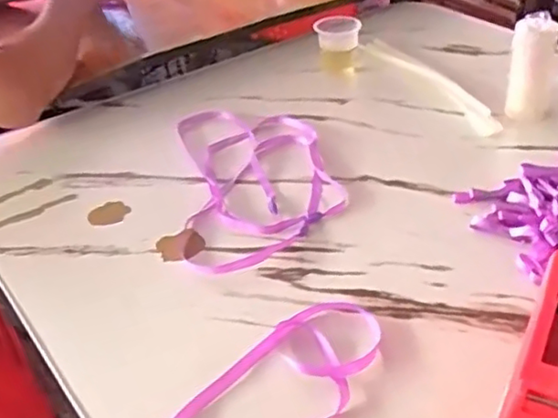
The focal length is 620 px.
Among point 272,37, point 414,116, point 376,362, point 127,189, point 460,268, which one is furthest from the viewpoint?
point 272,37

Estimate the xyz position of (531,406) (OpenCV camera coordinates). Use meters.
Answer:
(0.147, 0.115, 0.343)

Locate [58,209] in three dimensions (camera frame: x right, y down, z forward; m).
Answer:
(-0.227, 0.002, 0.673)

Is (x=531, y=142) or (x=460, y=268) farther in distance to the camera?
(x=531, y=142)

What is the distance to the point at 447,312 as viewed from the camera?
492 mm

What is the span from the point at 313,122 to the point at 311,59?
183 millimetres

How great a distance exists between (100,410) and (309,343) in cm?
22.6

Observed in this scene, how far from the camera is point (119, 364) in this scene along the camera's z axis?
581mm

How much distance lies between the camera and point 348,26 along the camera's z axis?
0.85 m

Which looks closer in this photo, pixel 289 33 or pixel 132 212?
pixel 132 212

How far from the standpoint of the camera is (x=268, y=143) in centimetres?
73.8

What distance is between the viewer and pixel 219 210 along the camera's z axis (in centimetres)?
63.8

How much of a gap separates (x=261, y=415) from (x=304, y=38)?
2.296 feet

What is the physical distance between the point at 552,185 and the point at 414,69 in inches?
12.66

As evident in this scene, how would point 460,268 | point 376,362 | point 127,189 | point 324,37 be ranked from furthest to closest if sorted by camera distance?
point 324,37
point 127,189
point 460,268
point 376,362

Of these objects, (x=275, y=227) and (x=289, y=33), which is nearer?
(x=275, y=227)

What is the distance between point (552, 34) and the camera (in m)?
0.70

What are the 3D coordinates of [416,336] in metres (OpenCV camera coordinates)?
(0.109, 0.100, 0.475)

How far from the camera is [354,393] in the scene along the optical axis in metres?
0.43

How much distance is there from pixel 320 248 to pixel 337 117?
0.27 metres

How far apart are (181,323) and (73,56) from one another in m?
0.45

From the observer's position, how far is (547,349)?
15.00 inches

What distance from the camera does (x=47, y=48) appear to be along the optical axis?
0.82 m
